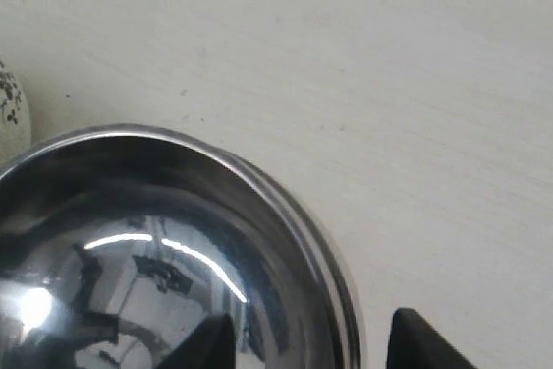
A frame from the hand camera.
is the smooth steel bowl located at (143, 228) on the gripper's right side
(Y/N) N
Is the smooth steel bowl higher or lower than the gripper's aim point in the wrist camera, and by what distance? up: 0.6in
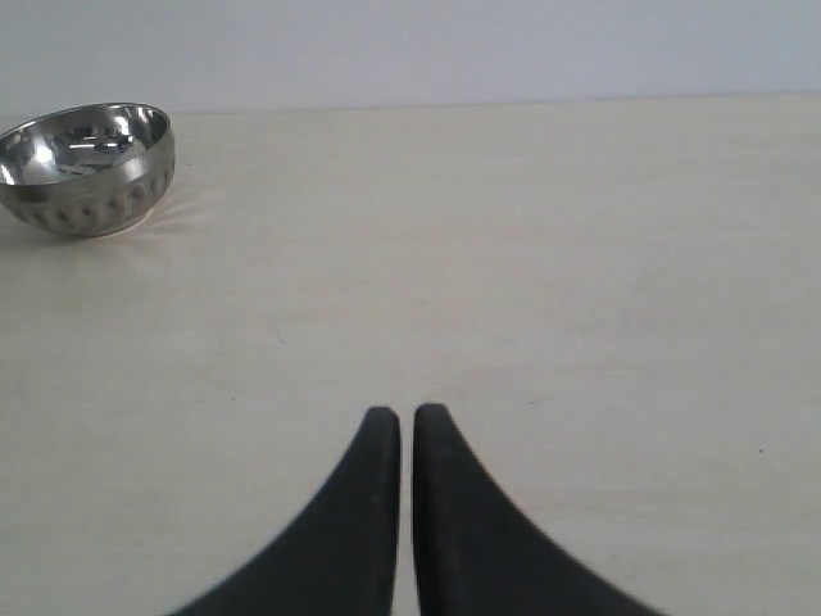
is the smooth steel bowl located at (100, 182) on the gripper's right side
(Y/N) N
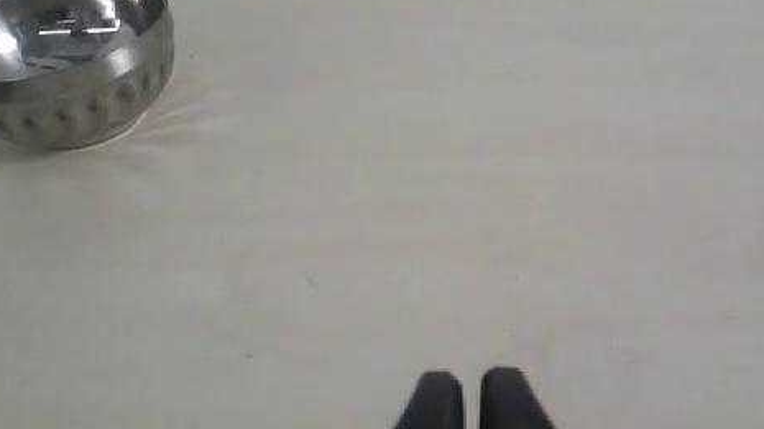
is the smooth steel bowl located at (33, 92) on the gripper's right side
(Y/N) N
